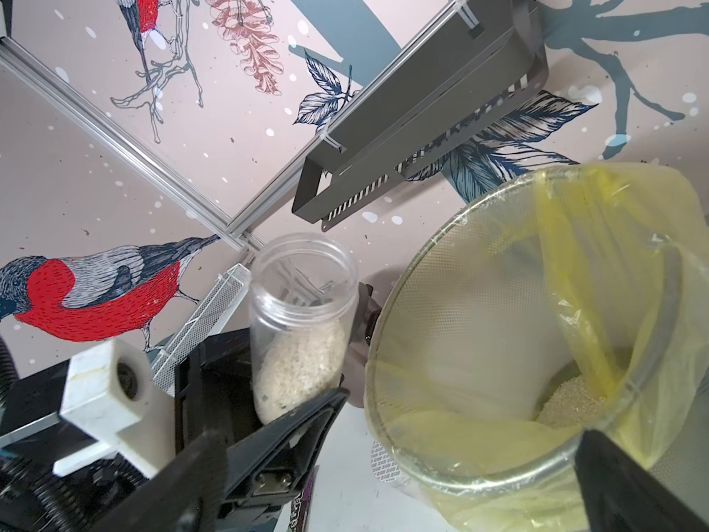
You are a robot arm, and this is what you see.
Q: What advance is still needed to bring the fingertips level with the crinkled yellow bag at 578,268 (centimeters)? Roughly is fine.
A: 25 centimeters more.
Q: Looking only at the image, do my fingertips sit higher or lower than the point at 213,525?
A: The fingertips are higher in the image.
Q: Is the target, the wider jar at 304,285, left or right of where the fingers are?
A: Easy: left.
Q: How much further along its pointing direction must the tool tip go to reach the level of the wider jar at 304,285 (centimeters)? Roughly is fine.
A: Roughly 9 centimeters ahead of the tips.
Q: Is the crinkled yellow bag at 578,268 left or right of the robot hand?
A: That's right.
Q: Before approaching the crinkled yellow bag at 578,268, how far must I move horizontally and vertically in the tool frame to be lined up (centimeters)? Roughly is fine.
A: It's 18 centimeters to the right and 9 centimeters down.
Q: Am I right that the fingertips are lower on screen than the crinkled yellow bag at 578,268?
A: Yes.
